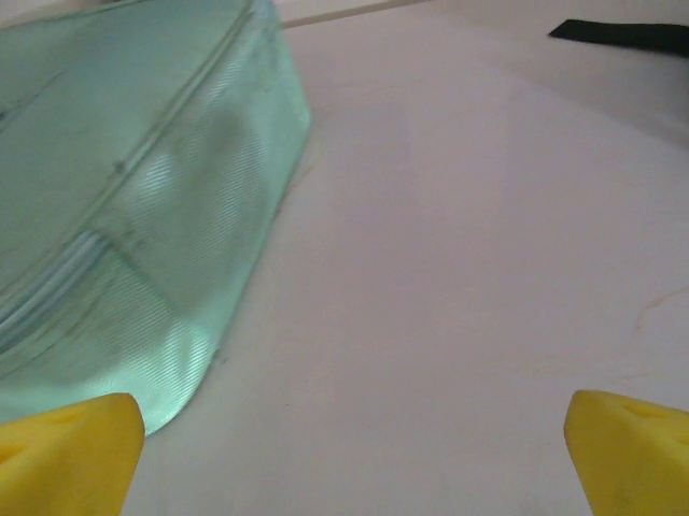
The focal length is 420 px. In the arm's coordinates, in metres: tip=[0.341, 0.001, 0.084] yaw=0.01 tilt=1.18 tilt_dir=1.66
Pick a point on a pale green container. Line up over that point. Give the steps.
Pale green container: at (129, 215)
Going straight down, the gripper lands at: (393, 490)
Offset right in the picture ~ -0.078 m
Offset up in the picture ~ 0.075 m
Picture right, in the arm's axes = (cos(yaw), sin(yaw)) = (cos(0.01), sin(0.01)) = (1.000, 0.010)
Picture up, in the arm's axes = (-sin(yaw), cos(yaw)) = (-0.010, 1.000)
Move = offset right * picture right + offset up * picture up = -0.078 * (1.000, 0.010) + 0.075 * (-0.010, 1.000) = (-0.079, 0.074) m
Goal = tip + move = (0.341, 0.001) + (-0.079, 0.074) = (0.262, 0.075) m
Length of the move = sqrt((-0.079)**2 + 0.074**2) = 0.108 m
Lined up already (within 0.02 m)? 0.108 >= 0.02, so no
